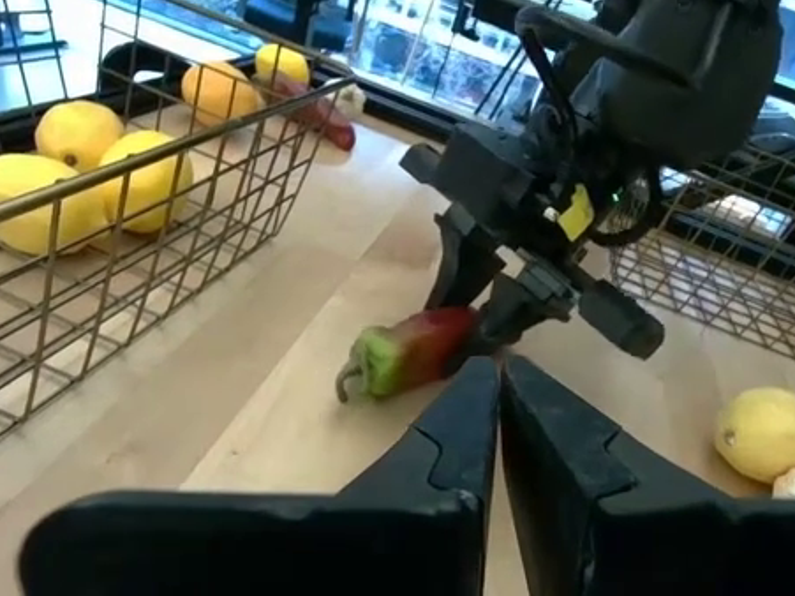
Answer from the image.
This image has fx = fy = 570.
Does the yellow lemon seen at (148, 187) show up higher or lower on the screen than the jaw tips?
higher
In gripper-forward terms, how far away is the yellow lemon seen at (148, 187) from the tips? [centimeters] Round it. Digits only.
24
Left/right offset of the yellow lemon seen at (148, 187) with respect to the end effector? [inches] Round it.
left by 7
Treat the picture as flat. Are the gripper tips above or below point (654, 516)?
above
